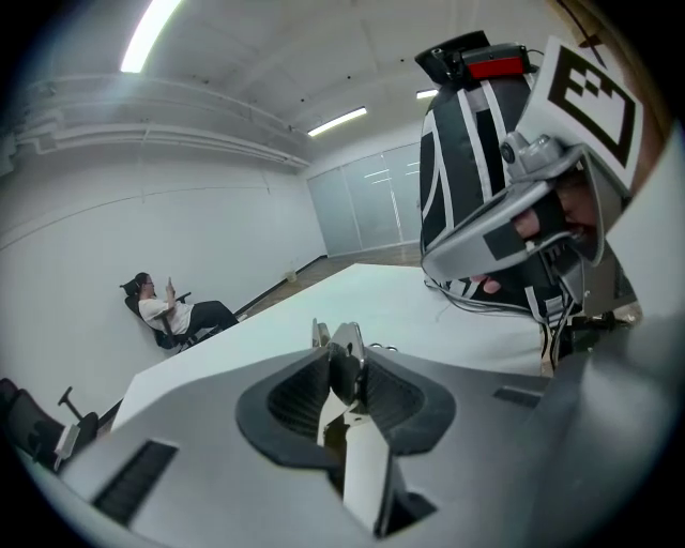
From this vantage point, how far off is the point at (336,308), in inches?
15.9 inches.
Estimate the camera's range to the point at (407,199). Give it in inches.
I'd estimate 138.7 inches.
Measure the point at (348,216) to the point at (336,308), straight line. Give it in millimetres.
About 4146 millimetres.
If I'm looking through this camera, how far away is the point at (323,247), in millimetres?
It's about 4958 millimetres away.
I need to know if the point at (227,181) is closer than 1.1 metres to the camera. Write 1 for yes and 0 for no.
0
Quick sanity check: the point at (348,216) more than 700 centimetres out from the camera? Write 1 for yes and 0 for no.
0
